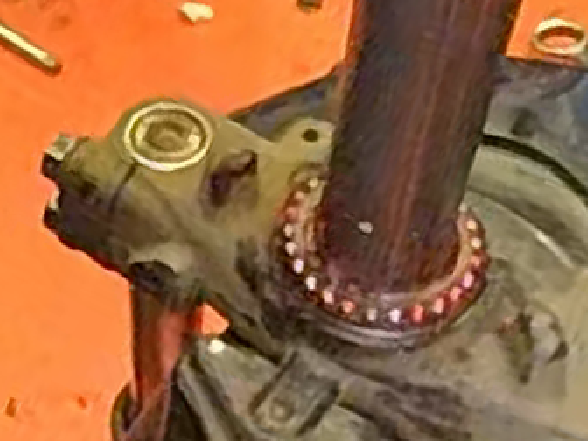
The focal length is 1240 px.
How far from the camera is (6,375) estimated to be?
841 mm

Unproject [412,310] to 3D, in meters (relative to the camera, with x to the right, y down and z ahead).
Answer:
(0.027, 0.021, 0.299)

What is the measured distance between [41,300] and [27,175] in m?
0.127

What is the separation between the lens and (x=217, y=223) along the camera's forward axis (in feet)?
1.082

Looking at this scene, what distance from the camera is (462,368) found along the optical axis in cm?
30.8

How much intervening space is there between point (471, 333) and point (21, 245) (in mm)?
661

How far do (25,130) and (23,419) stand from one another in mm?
281

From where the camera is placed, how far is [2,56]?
105.2 cm

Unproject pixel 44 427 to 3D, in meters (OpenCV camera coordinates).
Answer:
(-0.166, 0.139, 0.816)

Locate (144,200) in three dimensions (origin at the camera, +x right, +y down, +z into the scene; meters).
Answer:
(-0.041, -0.006, 0.341)

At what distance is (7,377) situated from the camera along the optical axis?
2.755 ft

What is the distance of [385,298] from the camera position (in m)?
0.298

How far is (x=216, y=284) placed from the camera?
1.094ft

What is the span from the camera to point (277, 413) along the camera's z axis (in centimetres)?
30.5

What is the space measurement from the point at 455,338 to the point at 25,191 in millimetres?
705

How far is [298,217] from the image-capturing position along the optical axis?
311 mm
